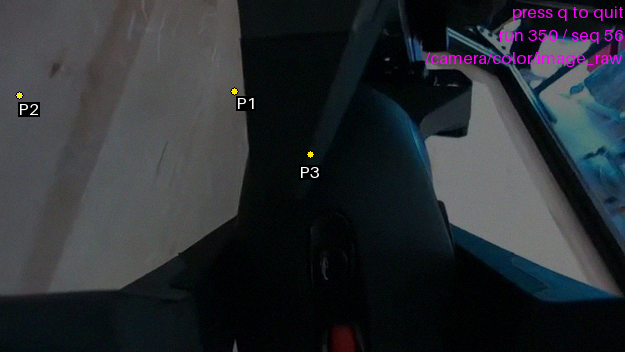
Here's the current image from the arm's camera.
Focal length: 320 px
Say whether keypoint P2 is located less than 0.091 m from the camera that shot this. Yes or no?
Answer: no
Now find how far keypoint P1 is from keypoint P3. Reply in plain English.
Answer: As the crow flies, keypoint P3 to keypoint P1 is 0.162 m.
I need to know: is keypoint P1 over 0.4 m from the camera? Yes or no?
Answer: no
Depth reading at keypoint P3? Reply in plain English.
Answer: From the lens, keypoint P3 is about 0.068 m away.
